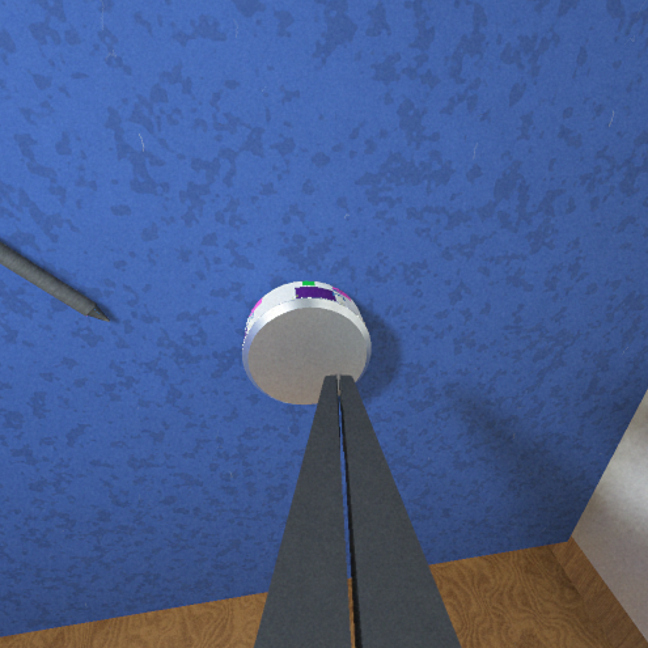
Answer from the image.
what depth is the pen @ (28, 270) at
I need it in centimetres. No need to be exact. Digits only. 20
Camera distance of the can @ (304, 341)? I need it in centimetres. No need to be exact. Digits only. 21
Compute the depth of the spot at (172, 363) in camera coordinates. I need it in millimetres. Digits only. 252
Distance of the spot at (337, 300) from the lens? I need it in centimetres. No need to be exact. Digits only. 21
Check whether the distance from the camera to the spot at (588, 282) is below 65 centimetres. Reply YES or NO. YES
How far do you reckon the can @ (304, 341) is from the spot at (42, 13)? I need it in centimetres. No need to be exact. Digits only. 20
